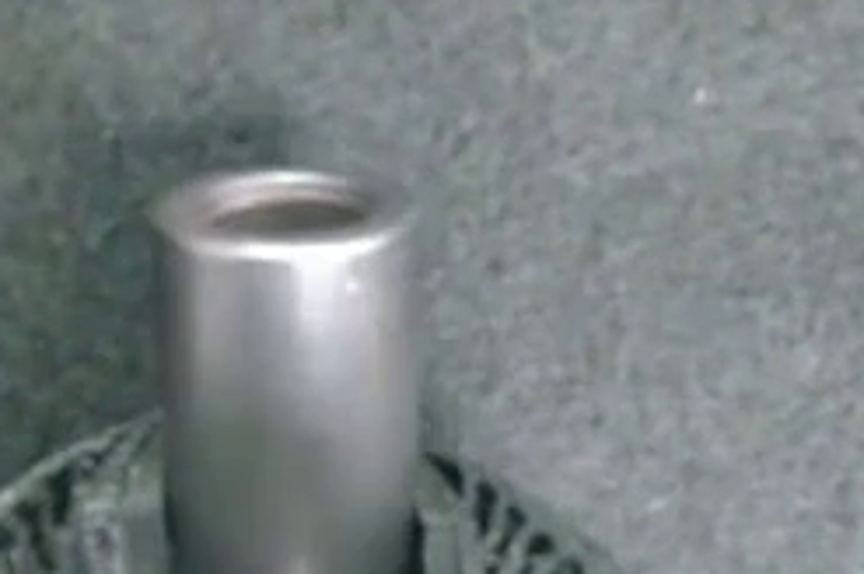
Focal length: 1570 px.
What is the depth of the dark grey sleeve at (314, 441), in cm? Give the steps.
Real span ≈ 1.8 cm
Edge pixels: (166, 448), (421, 436)
Apparent span = √((421 − 166)² + (448 − 436)²) = 255 px
Depth = focal length × real span / apparent span = 1570 × 1.8 / 255 = 11.1 cm
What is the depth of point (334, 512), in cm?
11.2
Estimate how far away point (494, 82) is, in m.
0.132
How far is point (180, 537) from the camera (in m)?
0.116
